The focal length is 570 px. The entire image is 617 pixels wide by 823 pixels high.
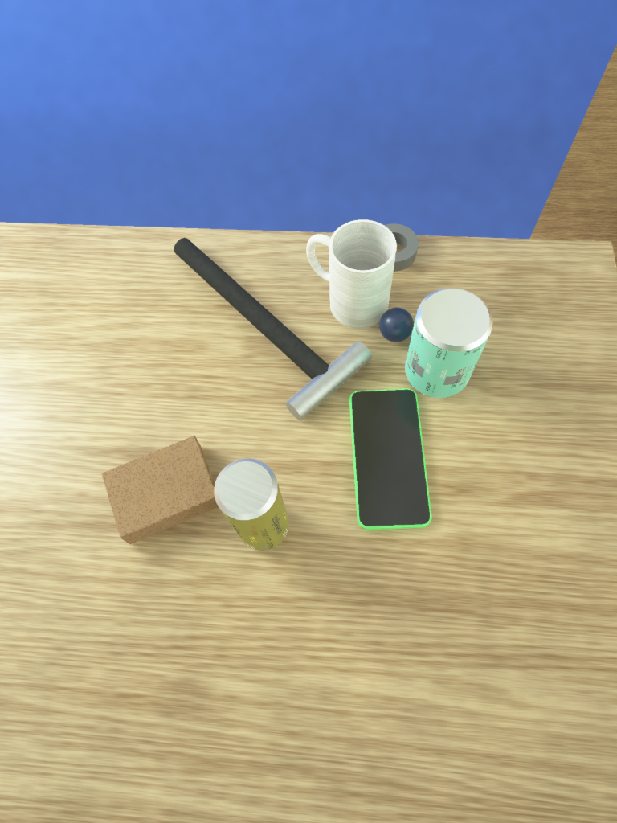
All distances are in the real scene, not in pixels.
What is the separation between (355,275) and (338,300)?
62 millimetres

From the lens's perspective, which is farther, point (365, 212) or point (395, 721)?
point (365, 212)

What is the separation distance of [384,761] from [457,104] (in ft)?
2.84

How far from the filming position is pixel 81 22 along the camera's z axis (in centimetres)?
79.6

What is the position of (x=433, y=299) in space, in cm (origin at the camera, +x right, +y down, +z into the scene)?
(12.4, -11.1, 56.7)

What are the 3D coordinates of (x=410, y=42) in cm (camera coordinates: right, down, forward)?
(14.0, -50.6, 78.5)

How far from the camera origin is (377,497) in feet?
1.94

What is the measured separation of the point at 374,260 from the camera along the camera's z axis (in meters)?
0.67

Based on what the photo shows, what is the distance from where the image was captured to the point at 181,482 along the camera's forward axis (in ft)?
1.91

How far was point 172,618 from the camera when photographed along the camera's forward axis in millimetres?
557

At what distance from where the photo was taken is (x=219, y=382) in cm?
66.3

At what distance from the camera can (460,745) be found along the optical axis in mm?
502

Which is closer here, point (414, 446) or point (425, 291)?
point (414, 446)

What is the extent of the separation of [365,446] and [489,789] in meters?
0.33

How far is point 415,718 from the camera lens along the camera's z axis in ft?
1.68

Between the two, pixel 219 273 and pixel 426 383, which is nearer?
pixel 426 383

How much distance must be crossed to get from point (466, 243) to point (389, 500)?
358 millimetres
